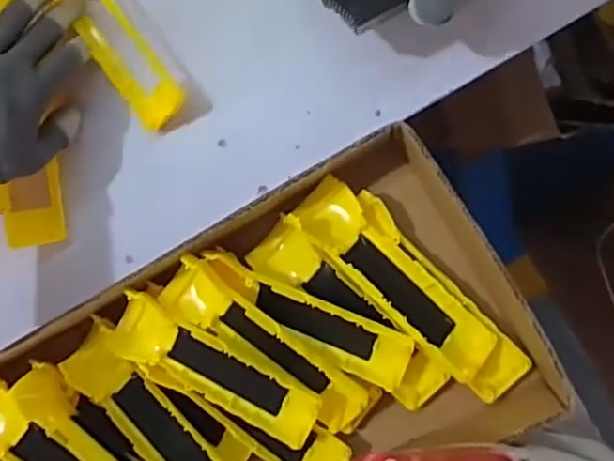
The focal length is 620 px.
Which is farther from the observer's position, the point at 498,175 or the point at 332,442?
the point at 498,175

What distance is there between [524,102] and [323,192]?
1.247 feet

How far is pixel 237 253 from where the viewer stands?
1.570 ft

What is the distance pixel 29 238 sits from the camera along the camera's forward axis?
44.9cm

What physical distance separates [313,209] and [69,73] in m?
0.204

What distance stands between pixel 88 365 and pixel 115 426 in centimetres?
5.2

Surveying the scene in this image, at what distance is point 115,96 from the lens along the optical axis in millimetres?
450

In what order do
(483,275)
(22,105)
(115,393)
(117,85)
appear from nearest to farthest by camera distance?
1. (22,105)
2. (117,85)
3. (115,393)
4. (483,275)

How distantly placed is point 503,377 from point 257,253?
0.641 ft

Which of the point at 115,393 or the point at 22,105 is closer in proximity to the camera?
the point at 22,105

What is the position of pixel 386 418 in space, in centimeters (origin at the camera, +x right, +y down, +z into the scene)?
(5.8, 14.0, 49.2)

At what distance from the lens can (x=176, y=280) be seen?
18.51 inches

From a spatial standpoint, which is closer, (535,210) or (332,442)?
(332,442)

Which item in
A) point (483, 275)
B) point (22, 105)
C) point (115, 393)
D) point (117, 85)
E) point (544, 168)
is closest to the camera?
point (22, 105)

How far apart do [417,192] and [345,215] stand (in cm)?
5.9

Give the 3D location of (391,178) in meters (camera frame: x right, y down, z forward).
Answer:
(0.063, -0.040, 0.477)

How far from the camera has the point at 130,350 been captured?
1.554ft

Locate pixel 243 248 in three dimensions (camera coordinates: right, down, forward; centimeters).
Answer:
(-5.0, 1.3, 48.0)

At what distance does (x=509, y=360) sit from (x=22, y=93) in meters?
0.376

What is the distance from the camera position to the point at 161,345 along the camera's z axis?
47.2 cm

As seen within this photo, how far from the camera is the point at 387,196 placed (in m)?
0.477

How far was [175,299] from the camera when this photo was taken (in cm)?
46.9

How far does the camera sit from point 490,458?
1.099ft
